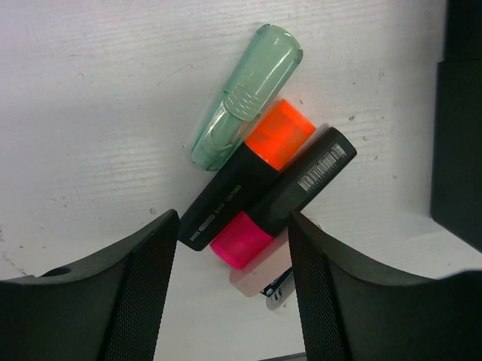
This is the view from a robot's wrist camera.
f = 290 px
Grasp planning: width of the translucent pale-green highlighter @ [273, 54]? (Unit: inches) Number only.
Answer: 1.0
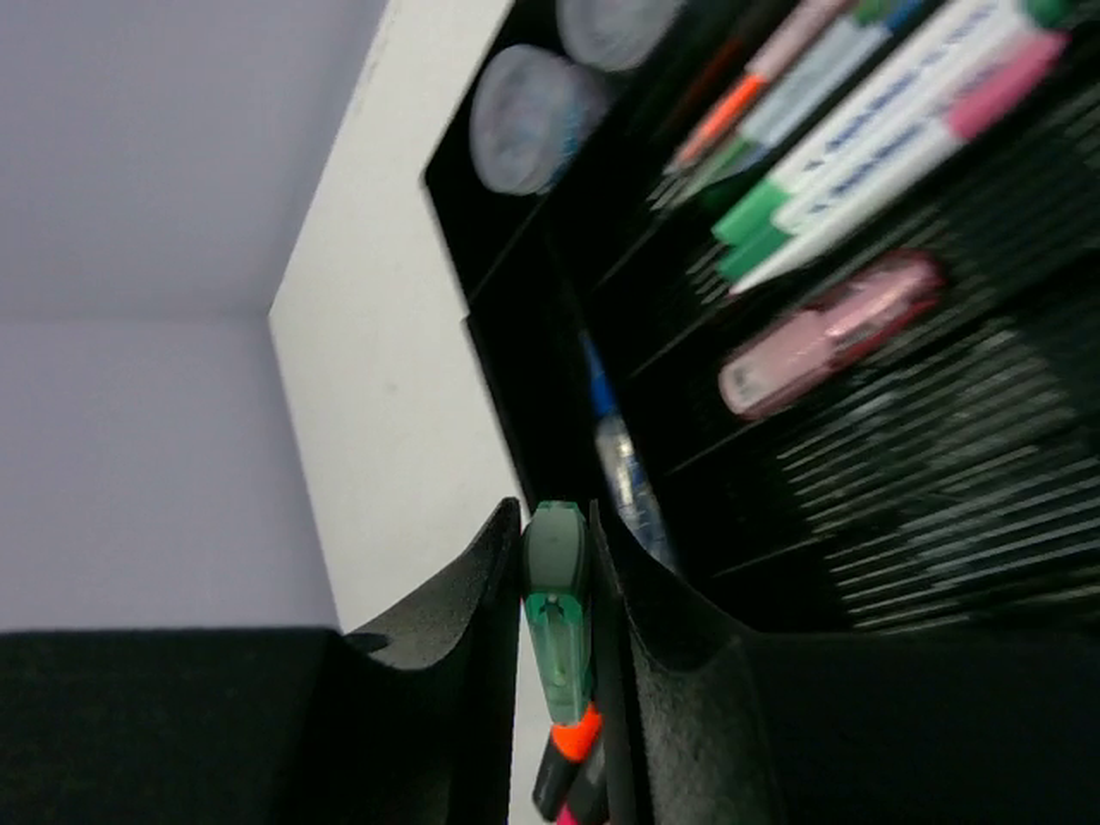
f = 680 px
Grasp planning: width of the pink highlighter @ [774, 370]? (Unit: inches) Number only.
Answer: 1.0
